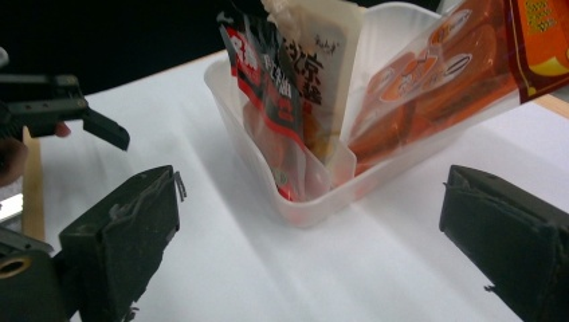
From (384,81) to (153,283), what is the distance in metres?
0.28

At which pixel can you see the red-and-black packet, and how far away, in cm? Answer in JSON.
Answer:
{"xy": [269, 101], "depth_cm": 19.1}

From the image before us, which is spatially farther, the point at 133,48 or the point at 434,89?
the point at 133,48

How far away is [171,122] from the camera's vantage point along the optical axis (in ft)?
1.12

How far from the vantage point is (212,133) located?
1.070ft

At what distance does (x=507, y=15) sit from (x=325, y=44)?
128 mm

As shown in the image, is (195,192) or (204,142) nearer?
(195,192)

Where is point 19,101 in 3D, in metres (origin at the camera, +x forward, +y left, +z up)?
(0.213, 0.194, 0.044)

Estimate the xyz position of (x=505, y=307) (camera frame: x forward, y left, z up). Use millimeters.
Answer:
(198, -152, -101)

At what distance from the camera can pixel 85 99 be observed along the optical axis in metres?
0.23

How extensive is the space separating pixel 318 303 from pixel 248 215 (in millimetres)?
92

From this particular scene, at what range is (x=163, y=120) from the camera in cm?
34.6

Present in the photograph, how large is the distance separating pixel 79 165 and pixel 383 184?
31.0 centimetres

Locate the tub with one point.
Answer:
[295,201]

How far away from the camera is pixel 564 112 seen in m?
0.34

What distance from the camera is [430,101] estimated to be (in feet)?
0.66

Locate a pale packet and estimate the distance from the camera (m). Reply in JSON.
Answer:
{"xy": [322, 74], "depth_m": 0.170}

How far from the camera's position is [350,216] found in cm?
24.9

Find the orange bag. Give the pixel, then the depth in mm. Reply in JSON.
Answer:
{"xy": [428, 94], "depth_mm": 203}

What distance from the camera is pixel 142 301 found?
0.22 metres

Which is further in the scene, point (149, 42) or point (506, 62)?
point (149, 42)
